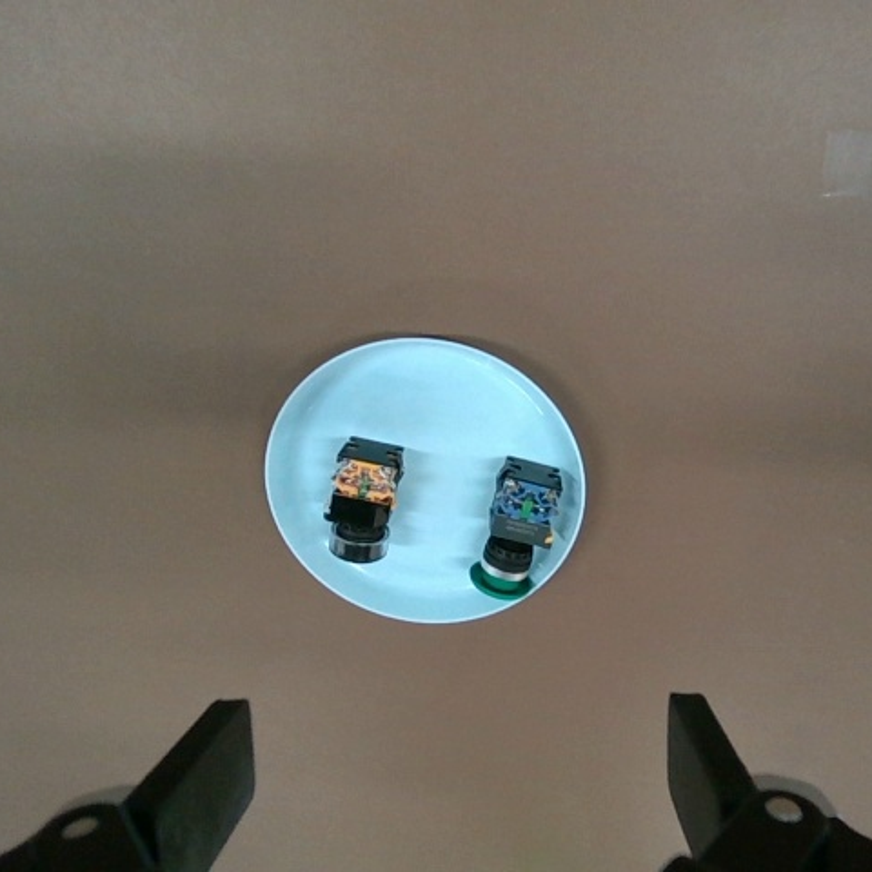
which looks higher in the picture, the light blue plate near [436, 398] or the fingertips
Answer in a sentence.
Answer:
In the picture, the light blue plate near [436, 398] appears higher than the fingertips.
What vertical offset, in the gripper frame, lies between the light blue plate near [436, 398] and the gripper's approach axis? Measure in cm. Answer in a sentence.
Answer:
The gripper's vertical error to the light blue plate, expressed in its own frame, is 6.7 centimeters up.
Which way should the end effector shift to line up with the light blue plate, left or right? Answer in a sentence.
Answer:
To line up with the light blue plate, the gripper must shift left.
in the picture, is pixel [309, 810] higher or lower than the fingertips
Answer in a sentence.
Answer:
Pixel [309, 810] is lower in the picture.
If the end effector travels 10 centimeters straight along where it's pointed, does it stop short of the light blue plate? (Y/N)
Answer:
Y
